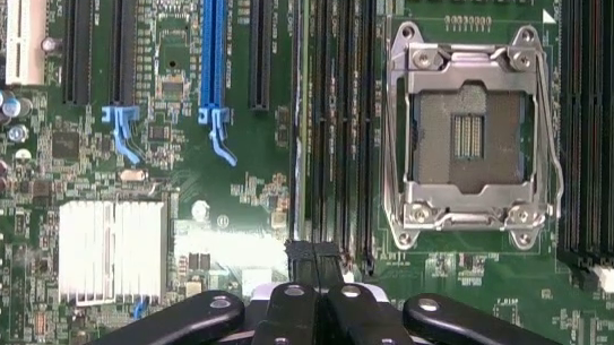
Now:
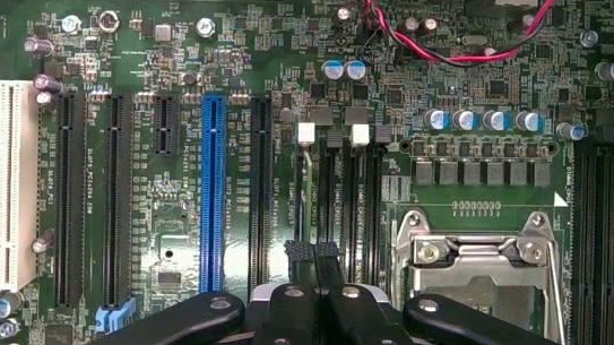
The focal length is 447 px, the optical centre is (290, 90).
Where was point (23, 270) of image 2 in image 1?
[33, 69]
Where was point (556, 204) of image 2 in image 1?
[545, 20]
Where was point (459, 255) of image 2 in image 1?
[452, 60]
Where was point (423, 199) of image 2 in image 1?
[417, 13]
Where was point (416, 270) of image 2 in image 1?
[410, 74]
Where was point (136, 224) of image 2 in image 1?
[141, 35]
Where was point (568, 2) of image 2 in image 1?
out of view
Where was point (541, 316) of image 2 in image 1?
[531, 126]
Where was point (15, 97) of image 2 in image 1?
out of view
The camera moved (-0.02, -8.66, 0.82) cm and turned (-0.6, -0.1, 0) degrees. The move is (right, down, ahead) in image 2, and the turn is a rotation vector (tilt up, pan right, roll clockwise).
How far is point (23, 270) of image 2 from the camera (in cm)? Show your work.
Same point in image 1: (33, 69)
Lens distortion: small
With the camera's turn undone = (33, 69) rotated by (0.6, 0.1, 0) degrees = (34, 64)
Shift in y = 64 − 270 = -206 px
Pixels from centre = 64 − 90 = -26 px
Depth = (focal length × move down − pixels from centre × move ahead) / shift = (447 × (-8.66) − (-26) × 0.82) / (-206) = (-3871.02 − (-21.32)) / (-206) = -3849.7 / (-206) = 18.7 cm
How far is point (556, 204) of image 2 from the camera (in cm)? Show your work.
Same point in image 1: (545, 20)
Lens distortion: small
With the camera's turn undone = (545, 20) rotated by (0.6, 0.1, 0) degrees = (546, 15)
Shift in y = 15 − 204 = -189 px
Pixels from centre = 15 − 90 = -75 px
Depth = (focal length × move down − pixels from centre × move ahead) / shift = (447 × (-8.66) − (-75) × 0.82) / (-189) = (-3871.02 − (-61.5)) / (-189) = -3809.52 / (-189) = 20.2 cm
